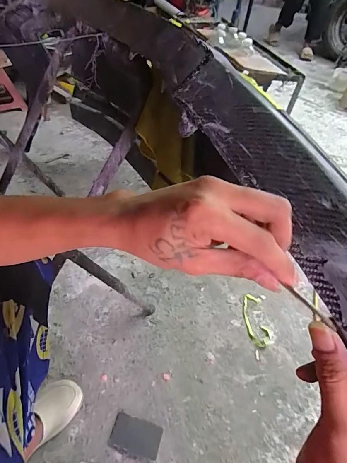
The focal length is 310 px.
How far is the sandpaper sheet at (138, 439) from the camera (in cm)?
74.8
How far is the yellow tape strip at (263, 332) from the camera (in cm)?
99.5
